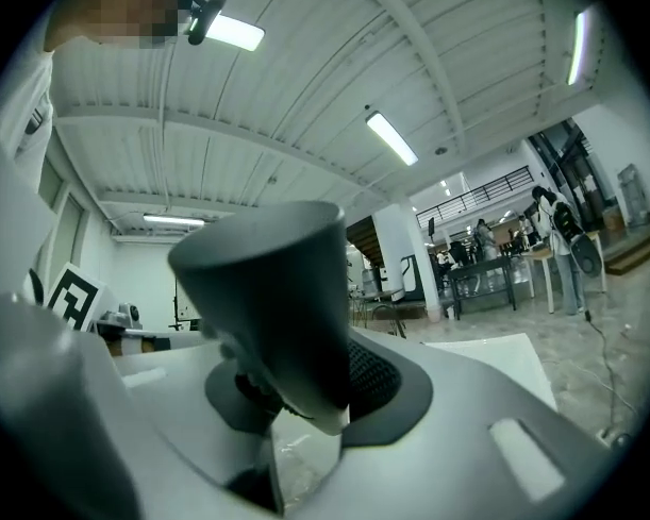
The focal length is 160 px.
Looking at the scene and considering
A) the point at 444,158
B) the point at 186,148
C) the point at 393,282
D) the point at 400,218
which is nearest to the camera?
the point at 186,148

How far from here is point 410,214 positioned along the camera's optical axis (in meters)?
3.043

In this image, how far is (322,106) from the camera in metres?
1.311

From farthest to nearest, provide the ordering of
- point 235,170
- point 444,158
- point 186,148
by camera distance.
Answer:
point 444,158 → point 235,170 → point 186,148

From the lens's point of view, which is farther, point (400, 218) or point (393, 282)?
point (400, 218)

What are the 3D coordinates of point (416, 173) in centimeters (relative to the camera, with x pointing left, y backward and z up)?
(-189.0, -278.6, 173.9)

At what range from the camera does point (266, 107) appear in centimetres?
120.8

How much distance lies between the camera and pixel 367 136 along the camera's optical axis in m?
1.815

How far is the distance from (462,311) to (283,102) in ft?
13.583

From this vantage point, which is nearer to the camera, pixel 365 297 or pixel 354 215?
pixel 365 297

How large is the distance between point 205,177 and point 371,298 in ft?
10.998

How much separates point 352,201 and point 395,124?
202.5 cm

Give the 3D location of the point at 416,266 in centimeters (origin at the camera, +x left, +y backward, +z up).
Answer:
(-203.1, -331.9, -16.0)

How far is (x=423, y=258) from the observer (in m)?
2.863

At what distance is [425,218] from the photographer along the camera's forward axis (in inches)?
267.37

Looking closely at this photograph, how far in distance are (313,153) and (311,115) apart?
61.3 centimetres

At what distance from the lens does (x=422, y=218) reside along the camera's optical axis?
22.511ft

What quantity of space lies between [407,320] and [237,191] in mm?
4101

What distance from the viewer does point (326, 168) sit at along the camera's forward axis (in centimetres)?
218.5

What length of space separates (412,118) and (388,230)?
2.694 metres

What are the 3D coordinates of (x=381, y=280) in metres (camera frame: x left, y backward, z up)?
(-1.635, -4.540, -0.596)

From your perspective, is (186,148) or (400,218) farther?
(400,218)

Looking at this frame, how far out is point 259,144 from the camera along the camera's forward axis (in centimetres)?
149.8
